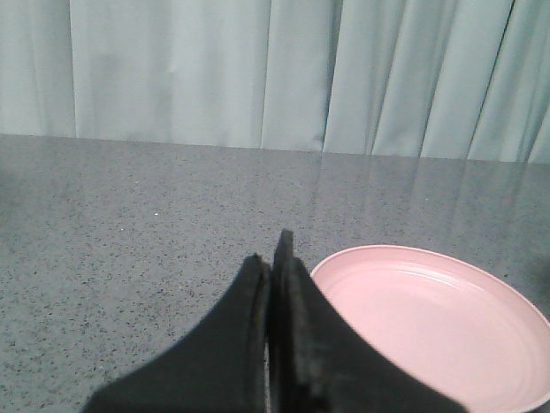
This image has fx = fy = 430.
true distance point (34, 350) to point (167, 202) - 0.263 m
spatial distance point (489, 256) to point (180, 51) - 0.537 m
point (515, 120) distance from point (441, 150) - 0.141 m
